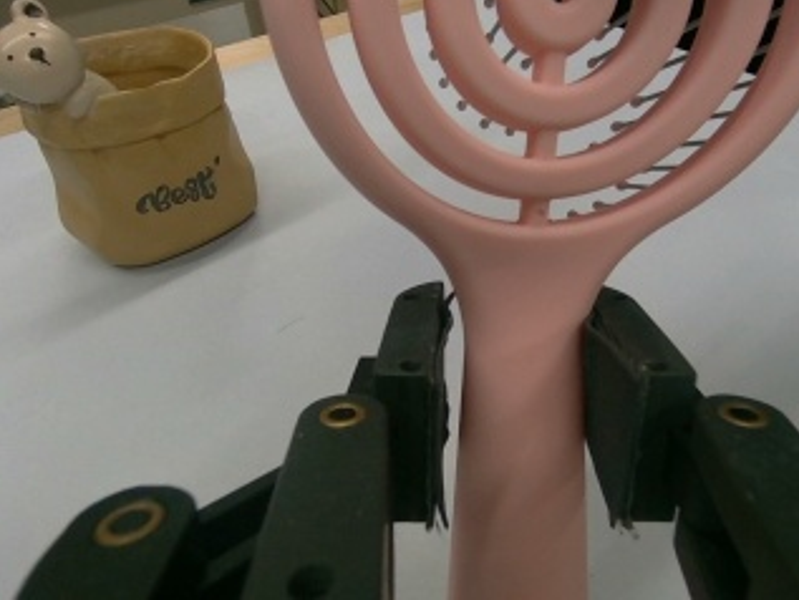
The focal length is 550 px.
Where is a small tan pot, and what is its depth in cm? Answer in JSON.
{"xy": [149, 162], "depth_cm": 21.7}
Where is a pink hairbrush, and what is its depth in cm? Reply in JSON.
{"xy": [528, 265], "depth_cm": 7.9}
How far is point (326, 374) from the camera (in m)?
0.207
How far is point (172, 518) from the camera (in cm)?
5.6
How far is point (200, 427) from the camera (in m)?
0.191
